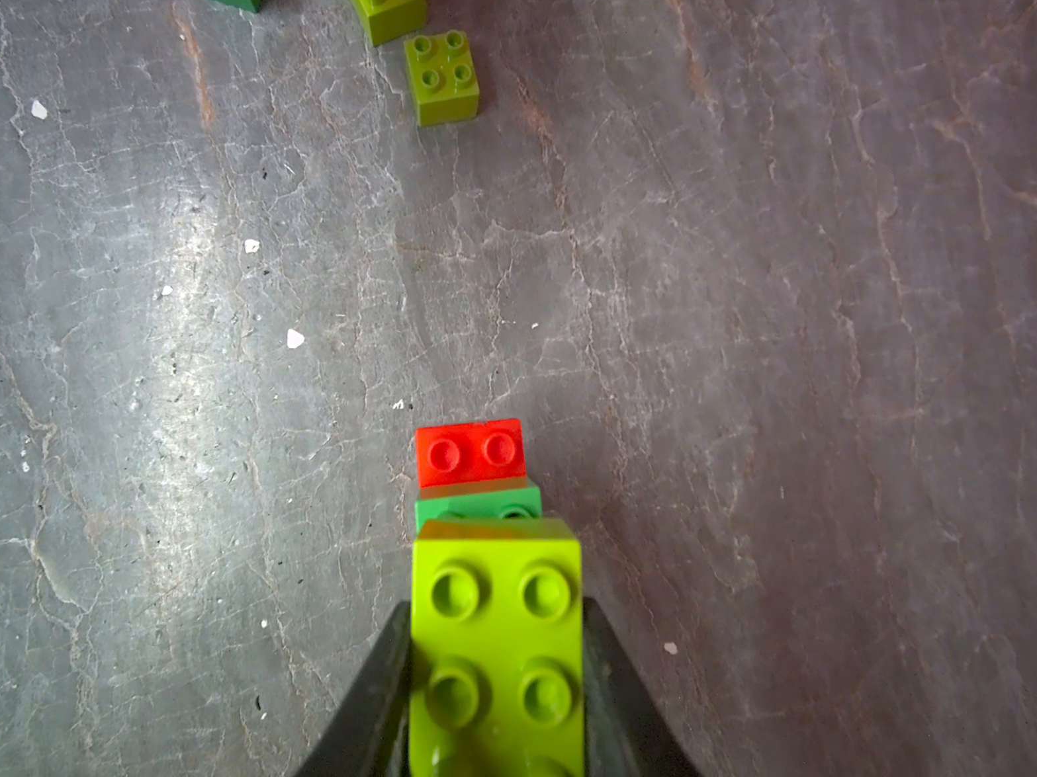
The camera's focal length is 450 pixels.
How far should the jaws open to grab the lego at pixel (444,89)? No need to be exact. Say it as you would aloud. thirty-two millimetres
